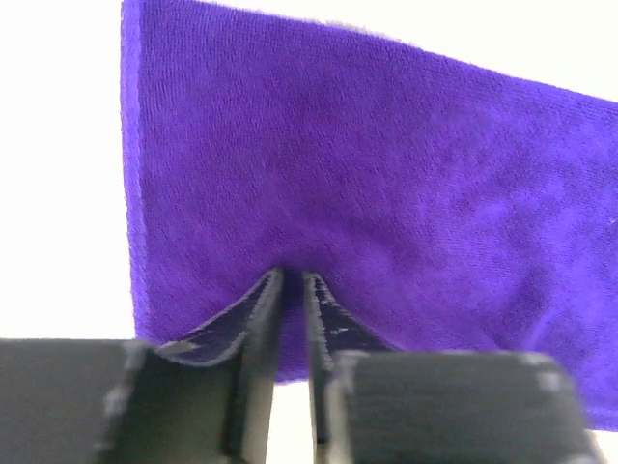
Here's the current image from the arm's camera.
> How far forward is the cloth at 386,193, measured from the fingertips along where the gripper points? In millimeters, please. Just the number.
25
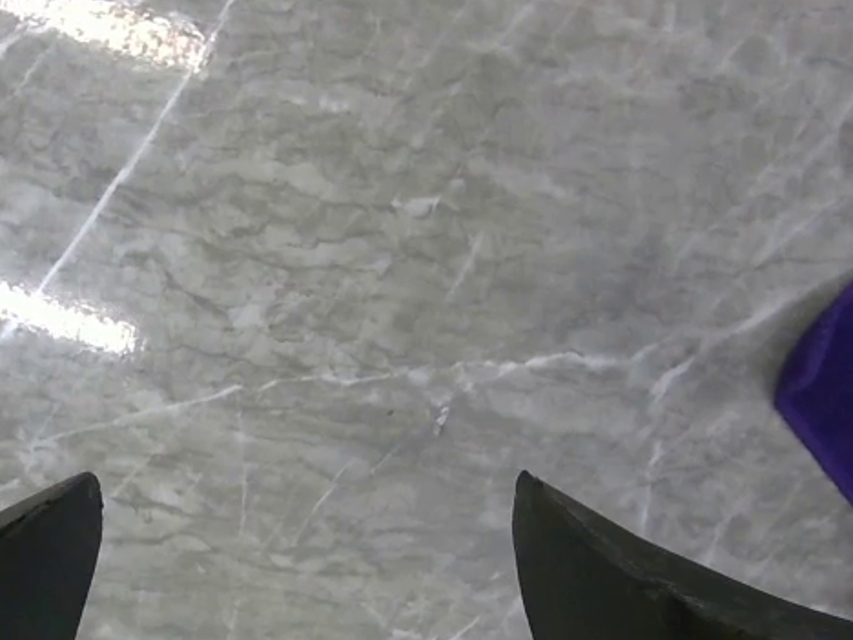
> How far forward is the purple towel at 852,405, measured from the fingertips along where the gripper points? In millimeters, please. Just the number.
104
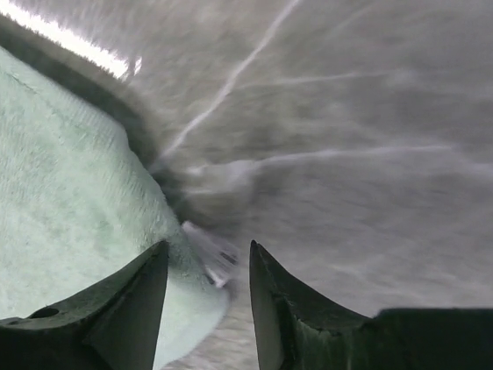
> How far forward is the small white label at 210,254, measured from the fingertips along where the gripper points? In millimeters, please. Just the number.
11
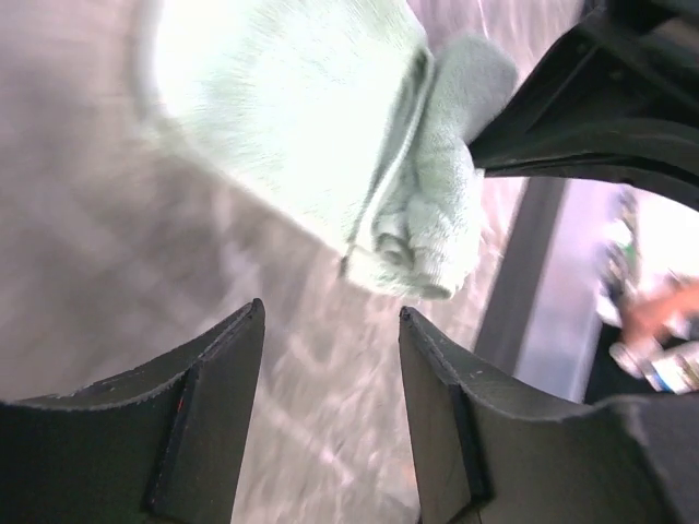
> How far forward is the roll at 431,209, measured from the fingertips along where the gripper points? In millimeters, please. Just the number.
74
